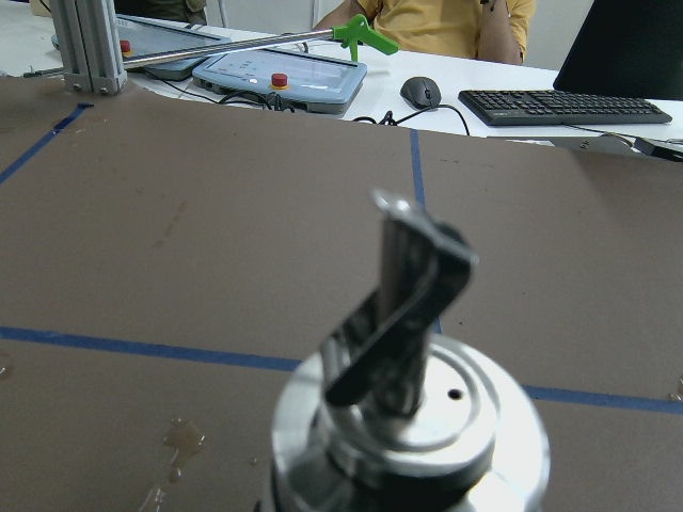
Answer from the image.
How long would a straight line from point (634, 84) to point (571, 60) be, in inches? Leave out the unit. 4.9
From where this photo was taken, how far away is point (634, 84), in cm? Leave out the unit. 72.6
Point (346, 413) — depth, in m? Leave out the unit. 0.167
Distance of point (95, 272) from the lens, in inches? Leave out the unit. 14.8
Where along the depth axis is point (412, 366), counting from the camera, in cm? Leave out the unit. 15.7
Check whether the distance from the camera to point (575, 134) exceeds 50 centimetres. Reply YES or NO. YES
